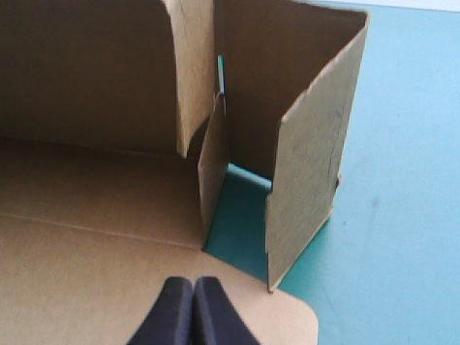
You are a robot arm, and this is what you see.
how far forward along the gripper's axis is the box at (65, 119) relative to the finger tips
Give it in meters. No need to be exact. Answer in a sentence.
For the fingertips to be even with the box, the arm must advance 0.34 meters.
Is the box left or right of the gripper, and by how much? Give it in meters. No need to be exact. Answer in a sentence.
With respect to the gripper tips, the lateral displacement of the box is 0.12 meters left.
